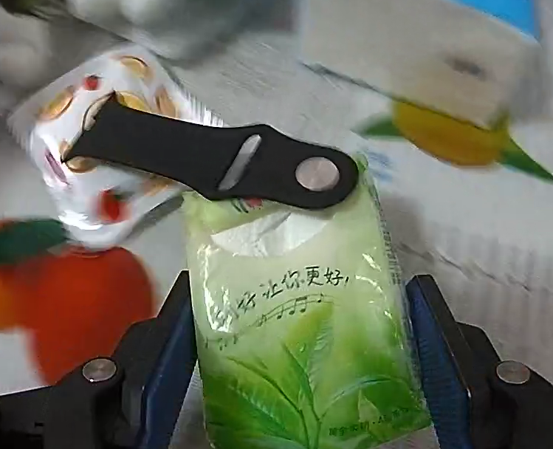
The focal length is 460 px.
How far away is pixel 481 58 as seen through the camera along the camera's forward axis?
0.486 ft

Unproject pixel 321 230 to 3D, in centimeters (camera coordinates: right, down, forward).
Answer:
(1.1, 0.2, 11.4)

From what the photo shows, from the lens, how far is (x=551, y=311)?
0.149 meters

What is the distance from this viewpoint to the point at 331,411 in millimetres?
97

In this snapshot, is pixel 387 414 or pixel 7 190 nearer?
pixel 387 414

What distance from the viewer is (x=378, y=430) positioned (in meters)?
0.097

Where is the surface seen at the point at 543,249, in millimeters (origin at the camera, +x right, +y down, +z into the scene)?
(106, 13, 160)

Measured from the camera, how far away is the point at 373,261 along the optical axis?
0.362 feet

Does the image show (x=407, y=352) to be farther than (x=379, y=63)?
No

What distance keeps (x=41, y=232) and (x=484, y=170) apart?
0.581ft

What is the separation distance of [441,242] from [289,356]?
86 mm

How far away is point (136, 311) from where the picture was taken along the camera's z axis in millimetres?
145

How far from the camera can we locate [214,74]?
18.9cm

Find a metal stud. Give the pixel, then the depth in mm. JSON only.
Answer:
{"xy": [317, 174], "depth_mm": 114}

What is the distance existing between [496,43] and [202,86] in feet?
0.394

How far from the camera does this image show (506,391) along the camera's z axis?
7.3 centimetres

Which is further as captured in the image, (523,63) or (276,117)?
(276,117)

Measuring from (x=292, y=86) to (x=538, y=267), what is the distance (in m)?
0.127
